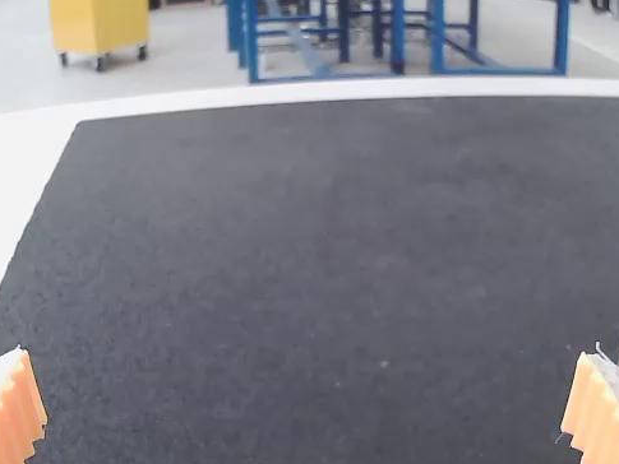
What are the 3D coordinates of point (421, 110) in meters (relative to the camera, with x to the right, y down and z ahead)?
(0.153, -0.167, 0.944)

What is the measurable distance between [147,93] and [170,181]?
335.1 cm

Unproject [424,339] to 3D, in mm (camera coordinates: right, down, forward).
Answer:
(78, 73, 468)

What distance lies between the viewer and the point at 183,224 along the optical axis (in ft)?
2.08

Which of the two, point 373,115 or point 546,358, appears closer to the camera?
point 546,358

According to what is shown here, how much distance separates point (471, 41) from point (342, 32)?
0.86 m

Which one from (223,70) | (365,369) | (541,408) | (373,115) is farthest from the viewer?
(223,70)

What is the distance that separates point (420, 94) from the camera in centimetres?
102.0

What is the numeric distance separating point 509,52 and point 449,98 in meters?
3.71

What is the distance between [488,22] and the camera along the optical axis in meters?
5.48

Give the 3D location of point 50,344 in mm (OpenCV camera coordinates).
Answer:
(-184, 79, 465)

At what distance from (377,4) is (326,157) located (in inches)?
155.82

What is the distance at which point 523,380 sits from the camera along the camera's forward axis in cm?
42.3

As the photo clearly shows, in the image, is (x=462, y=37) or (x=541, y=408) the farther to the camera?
(x=462, y=37)

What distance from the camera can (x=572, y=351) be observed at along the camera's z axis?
44.8cm

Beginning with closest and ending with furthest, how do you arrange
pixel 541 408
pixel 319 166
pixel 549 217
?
1. pixel 541 408
2. pixel 549 217
3. pixel 319 166

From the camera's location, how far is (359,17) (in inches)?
189.41

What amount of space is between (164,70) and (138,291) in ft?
13.33

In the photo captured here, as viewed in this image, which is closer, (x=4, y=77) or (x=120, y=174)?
(x=120, y=174)

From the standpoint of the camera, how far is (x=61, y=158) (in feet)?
2.65

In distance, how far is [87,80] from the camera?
4262 millimetres

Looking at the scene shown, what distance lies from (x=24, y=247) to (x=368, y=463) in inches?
15.42

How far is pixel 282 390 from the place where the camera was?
0.42 meters
